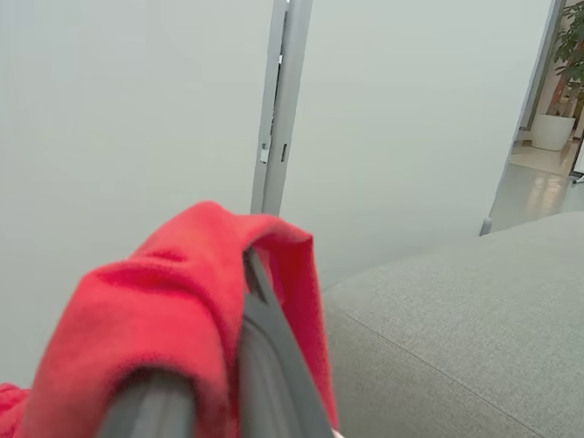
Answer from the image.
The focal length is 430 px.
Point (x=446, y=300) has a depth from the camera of 63.2 centimeters.
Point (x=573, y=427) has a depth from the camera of 45.9 centimeters.
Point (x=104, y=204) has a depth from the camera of 61.5 centimeters.
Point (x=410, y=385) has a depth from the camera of 53.1 centimeters.
